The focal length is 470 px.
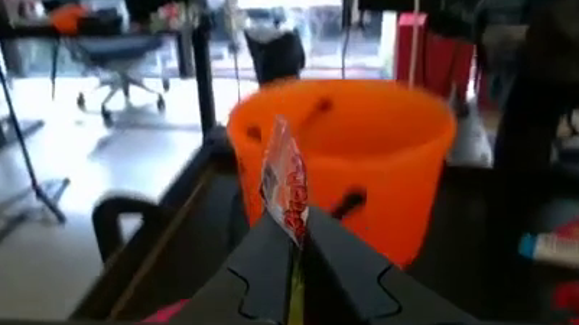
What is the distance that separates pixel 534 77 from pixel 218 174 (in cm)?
33.9

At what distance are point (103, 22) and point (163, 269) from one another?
1.630 meters

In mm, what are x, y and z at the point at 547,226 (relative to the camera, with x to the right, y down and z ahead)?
(237, 58, 466)

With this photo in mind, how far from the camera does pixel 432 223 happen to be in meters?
0.472

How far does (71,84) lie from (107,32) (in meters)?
1.914

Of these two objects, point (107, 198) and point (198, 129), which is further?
point (198, 129)

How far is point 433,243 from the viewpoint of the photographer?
0.446 meters

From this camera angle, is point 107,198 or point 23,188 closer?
point 107,198

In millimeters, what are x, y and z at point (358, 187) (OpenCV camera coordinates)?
(44, 16, 315)

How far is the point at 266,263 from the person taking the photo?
75mm

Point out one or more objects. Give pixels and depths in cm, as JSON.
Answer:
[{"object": "candy wrapper", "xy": [288, 223], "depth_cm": 9.4}]

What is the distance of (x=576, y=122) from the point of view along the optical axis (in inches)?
23.97

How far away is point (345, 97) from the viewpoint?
1.513ft

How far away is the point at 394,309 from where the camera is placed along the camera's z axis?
6.3cm

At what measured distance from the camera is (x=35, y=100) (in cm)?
324.4

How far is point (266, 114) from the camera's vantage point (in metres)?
0.438

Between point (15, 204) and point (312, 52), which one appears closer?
point (15, 204)

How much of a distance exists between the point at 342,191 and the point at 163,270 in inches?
7.66
